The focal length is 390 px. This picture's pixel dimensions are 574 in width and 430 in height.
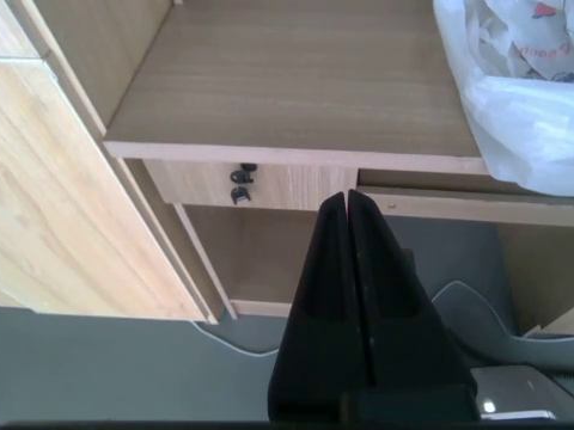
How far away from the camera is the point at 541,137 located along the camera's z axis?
0.359 m

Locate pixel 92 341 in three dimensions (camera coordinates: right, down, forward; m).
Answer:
(-0.516, 0.336, 1.050)

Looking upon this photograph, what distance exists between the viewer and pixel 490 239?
1.141 meters

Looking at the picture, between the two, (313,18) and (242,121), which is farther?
(313,18)

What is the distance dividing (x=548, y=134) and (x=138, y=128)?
0.446 m

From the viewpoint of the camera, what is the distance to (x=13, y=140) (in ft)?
1.568

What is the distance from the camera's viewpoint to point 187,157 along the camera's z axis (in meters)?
0.479

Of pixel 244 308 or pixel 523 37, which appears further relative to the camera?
pixel 244 308

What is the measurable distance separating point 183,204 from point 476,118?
17.03 inches

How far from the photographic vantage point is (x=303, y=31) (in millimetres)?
587

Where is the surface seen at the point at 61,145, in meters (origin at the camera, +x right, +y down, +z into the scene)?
(-0.269, -0.083, 0.478)

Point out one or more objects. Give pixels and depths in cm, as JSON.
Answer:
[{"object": "drawer lock", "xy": [240, 182], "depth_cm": 49.7}]

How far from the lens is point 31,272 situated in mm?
788

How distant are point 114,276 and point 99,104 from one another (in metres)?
0.418

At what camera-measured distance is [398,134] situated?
0.458 m

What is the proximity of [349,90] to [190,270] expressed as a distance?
48.4 cm

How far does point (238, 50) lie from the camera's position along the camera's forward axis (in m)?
0.565

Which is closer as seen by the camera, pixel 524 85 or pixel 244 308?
pixel 524 85
